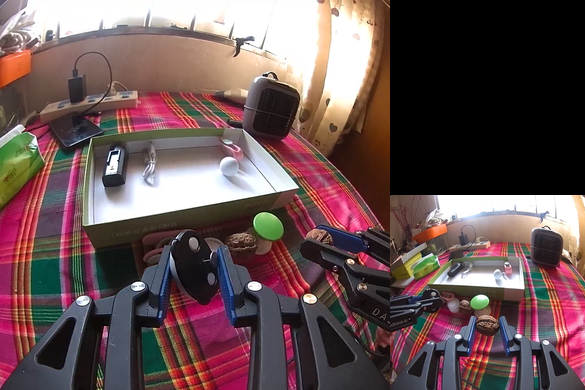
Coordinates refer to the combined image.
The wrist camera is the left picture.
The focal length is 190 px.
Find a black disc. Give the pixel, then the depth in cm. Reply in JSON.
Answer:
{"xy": [195, 267], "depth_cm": 10.0}

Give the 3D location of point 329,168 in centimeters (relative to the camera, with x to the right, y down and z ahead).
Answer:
(33.3, -7.2, 36.6)

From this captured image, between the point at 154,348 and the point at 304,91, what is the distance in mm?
664

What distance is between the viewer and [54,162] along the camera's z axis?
0.22 meters

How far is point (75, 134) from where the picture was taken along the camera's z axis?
0.862ft

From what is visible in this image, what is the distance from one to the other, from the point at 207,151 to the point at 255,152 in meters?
0.08

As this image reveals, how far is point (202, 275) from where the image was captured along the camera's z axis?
0.10 meters

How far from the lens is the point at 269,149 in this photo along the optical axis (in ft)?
1.13

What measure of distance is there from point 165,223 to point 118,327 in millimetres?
109

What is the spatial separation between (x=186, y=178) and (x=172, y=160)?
1.61 inches

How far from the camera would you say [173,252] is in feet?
0.31

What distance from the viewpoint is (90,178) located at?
18.4cm

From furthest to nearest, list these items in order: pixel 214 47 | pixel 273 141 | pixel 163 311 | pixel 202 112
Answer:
pixel 214 47
pixel 202 112
pixel 273 141
pixel 163 311

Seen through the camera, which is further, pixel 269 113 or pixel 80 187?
pixel 269 113

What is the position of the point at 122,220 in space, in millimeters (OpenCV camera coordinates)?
(-56, 19, 135)

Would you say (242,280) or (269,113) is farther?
(269,113)

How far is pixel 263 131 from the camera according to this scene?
1.160 feet

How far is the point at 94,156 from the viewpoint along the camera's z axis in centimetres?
22.1
